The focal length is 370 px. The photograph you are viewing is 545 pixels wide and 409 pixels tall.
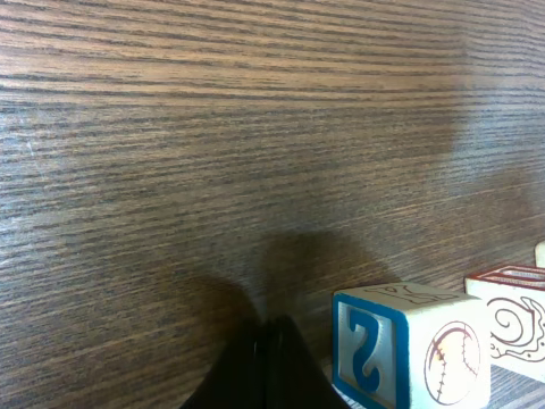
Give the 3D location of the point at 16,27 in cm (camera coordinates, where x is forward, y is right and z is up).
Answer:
(7.7, -5.5, 3.8)

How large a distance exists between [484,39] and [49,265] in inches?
6.76

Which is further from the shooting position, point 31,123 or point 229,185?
point 229,185

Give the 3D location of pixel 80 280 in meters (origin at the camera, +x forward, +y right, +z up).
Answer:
(0.081, -0.043, -0.017)

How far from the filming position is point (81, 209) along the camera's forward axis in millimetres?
82

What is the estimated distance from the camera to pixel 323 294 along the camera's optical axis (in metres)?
0.11

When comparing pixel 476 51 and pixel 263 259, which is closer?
pixel 263 259

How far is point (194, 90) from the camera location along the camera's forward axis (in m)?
0.10

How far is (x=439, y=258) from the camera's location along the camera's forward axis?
0.13 metres

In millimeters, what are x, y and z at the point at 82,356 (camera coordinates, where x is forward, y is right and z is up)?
(81, -43, -34)

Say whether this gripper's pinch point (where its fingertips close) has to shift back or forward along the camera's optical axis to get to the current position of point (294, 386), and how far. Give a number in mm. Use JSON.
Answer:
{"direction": "back", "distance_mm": 35}

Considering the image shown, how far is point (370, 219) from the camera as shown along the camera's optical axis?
12.0 cm

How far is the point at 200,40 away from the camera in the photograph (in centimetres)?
9.6

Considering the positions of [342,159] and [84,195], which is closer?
[84,195]

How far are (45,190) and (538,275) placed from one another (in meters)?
0.16

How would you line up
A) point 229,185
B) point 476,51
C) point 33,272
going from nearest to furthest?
1. point 33,272
2. point 229,185
3. point 476,51

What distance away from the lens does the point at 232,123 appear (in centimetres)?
9.9

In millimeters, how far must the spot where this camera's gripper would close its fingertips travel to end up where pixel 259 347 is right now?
6

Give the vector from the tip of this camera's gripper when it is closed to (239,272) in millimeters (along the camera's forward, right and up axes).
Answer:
(4, -7, 16)

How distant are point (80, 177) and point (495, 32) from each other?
16.7cm

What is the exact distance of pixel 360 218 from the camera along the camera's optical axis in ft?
0.39

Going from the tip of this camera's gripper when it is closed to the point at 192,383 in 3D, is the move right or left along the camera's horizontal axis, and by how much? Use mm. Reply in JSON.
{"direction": "left", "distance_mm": 18}

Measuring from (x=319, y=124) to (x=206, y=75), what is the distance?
0.120ft

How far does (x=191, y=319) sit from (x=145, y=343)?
0.47 inches

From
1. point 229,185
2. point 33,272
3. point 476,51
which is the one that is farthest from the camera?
point 476,51

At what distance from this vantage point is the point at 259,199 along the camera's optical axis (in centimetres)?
10.2

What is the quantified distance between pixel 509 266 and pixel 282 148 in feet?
0.37
